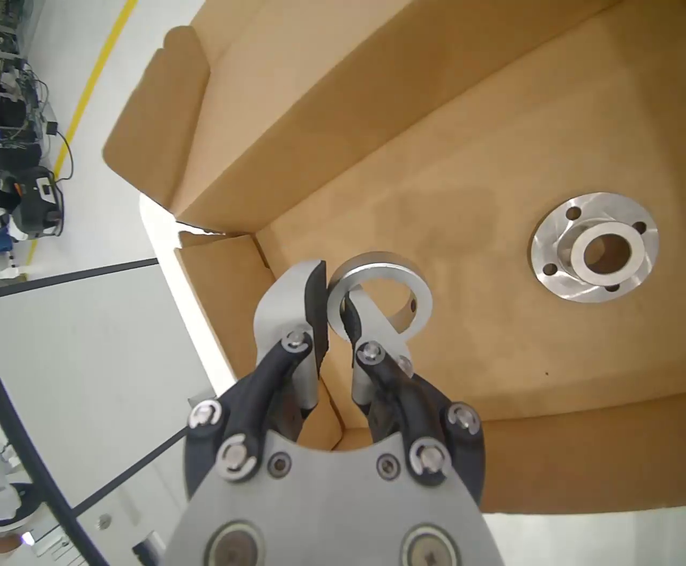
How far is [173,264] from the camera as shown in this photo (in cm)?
31.7

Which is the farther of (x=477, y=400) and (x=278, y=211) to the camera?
(x=278, y=211)

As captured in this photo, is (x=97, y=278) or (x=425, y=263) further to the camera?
(x=97, y=278)

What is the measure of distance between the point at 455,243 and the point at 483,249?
0.016 metres

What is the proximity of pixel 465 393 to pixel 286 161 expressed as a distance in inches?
7.79

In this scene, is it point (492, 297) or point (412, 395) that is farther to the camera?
point (492, 297)

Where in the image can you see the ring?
[376,266]

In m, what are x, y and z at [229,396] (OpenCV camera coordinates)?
(-0.032, 0.034, 0.077)

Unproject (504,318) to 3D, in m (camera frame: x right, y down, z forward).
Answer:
(0.105, 0.020, 0.155)

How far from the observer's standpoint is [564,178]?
126 millimetres

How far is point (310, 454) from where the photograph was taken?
6.1 cm

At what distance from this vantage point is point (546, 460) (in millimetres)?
132

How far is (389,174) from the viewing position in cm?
16.8

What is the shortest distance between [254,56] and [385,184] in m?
0.167

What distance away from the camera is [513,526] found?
188 millimetres

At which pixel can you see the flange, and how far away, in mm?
(552,257), 130 mm

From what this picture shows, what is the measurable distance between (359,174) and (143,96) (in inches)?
7.56

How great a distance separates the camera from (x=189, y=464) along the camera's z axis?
0.203ft

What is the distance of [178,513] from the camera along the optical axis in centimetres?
49.5
